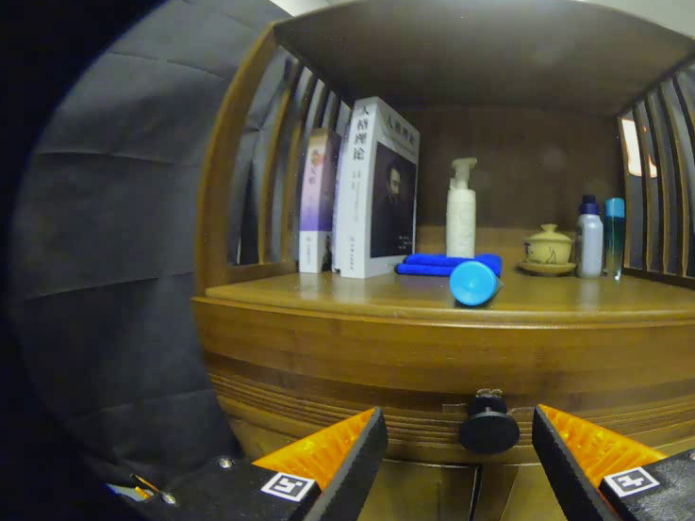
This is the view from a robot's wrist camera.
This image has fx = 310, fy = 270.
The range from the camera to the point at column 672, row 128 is 20 cm.
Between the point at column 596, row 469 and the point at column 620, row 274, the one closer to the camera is the point at column 596, row 469.
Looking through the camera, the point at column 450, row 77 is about 41 cm away.
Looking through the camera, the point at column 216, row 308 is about 26 cm away.
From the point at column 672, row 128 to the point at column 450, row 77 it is 36 cm.
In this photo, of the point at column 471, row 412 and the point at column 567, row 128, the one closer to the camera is the point at column 471, row 412.
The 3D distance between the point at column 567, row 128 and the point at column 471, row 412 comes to 59 cm.
